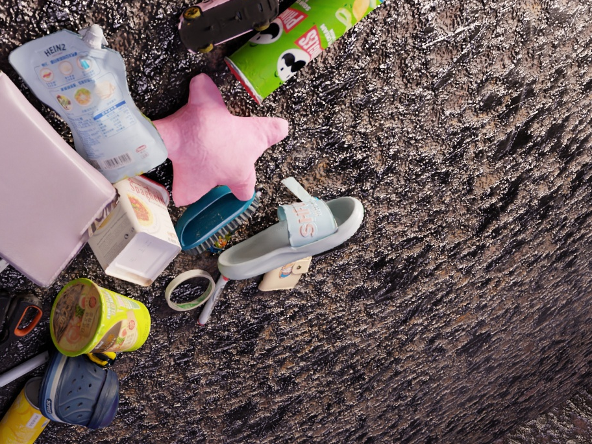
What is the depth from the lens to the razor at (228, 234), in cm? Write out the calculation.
Opposite edges: (262, 191), (210, 253)
True span across the line of sight ≈ 12.6 cm
Apparent span = √((262 - 210)² + (253 - 191)²) = 81 px
Focal length ≈ 600 px
Depth = focal length × true span / apparent span = 600 × 12.6 / 81 = 93.3 cm
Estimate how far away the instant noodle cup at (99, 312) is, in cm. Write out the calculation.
Opposite edges: (49, 318), (150, 318)
True span across the line of sight ≈ 15.2 cm
Apparent span = 150 - 49 = 101 px
Depth = focal length × true span / apparent span = 600 × 15.2 / 101 = 90.3 cm
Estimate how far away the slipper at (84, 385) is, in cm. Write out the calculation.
Opposite edges: (39, 390), (118, 390)
True span across the line of sight ≈ 12.8 cm
Apparent span = 118 - 39 = 79 px
Depth = focal length × true span / apparent span = 600 × 12.8 / 79 = 97.2 cm
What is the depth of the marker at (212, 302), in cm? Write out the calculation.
Opposite edges: (225, 276), (199, 325)
True span across the line of sight ≈ 9.6 cm
Apparent span = √((225 - 199)² + (325 - 276)²) = 55 px
Depth = focal length × true span / apparent span = 600 × 9.6 / 55 = 104.7 cm
